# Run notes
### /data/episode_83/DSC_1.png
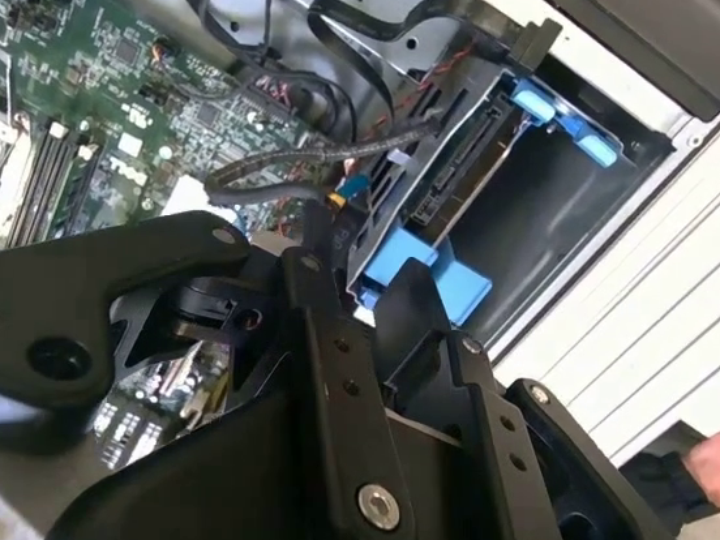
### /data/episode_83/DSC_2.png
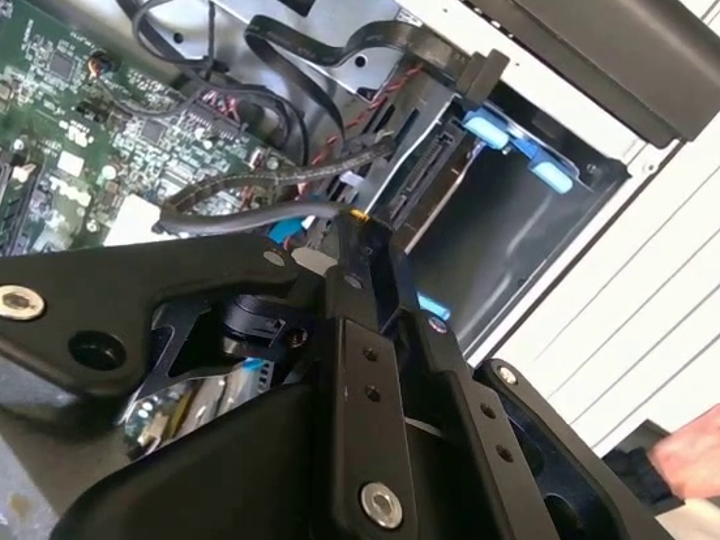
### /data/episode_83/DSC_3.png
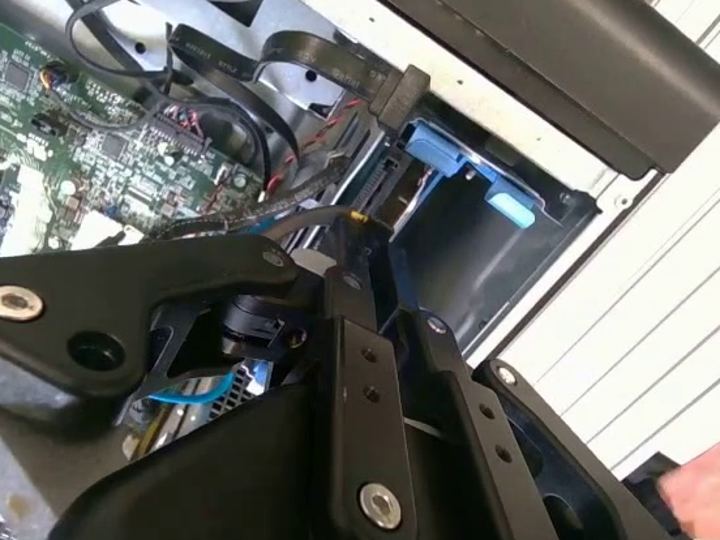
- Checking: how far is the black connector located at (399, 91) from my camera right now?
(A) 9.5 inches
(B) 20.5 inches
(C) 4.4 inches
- (C)
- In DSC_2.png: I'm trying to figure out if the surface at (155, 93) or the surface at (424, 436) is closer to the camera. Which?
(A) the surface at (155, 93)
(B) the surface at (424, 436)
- (B)
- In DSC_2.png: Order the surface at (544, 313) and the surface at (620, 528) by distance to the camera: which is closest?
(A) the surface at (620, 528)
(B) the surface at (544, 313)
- (A)
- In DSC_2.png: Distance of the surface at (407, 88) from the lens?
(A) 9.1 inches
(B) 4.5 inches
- (A)
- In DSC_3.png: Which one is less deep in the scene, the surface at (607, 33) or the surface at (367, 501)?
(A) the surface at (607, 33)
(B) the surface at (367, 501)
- (B)
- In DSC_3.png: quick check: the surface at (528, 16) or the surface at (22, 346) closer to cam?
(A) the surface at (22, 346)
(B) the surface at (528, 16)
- (A)
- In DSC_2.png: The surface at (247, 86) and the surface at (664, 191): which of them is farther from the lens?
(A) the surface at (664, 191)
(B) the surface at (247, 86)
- (A)
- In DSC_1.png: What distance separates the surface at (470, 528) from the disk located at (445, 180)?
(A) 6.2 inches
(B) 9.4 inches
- (A)
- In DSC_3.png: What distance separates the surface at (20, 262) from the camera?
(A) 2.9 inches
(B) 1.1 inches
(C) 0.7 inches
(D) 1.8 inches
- (A)
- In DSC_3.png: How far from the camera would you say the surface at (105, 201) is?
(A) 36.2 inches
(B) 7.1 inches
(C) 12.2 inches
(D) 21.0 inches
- (C)
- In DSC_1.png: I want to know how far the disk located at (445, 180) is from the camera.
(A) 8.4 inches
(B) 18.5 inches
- (A)
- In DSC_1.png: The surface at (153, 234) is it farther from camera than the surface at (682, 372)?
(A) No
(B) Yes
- (A)
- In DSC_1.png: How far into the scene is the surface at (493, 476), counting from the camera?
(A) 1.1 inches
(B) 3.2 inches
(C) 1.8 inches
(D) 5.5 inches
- (B)
